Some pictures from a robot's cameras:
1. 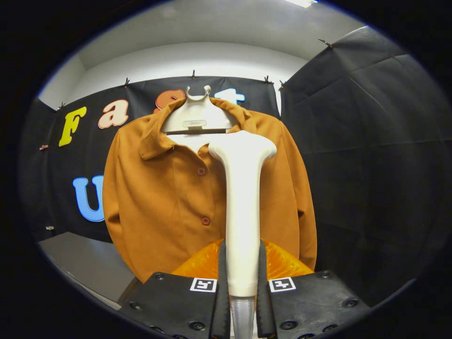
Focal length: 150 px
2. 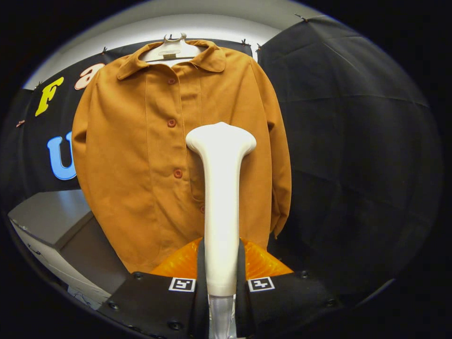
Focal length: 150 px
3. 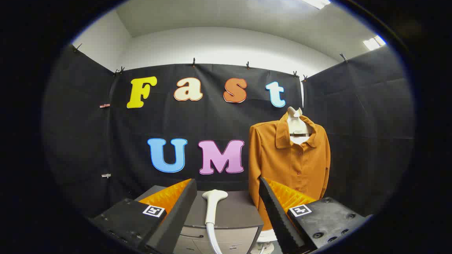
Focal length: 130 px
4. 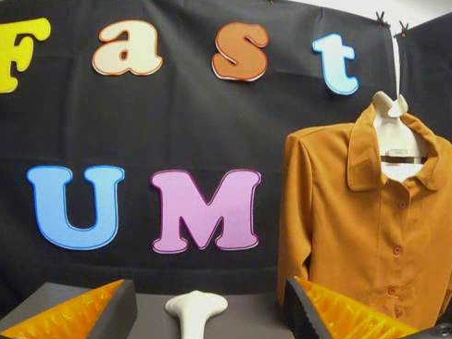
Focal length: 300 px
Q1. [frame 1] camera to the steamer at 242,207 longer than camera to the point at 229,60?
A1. no

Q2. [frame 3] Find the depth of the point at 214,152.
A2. 0.953 meters

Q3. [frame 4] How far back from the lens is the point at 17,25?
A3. 0.757 meters

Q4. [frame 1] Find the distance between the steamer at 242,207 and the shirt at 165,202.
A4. 0.190 meters

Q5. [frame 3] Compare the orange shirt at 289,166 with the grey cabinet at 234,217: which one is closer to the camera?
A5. the grey cabinet

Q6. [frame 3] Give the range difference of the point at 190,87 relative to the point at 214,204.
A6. 0.524 meters

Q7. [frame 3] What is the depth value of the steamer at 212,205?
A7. 0.417 meters

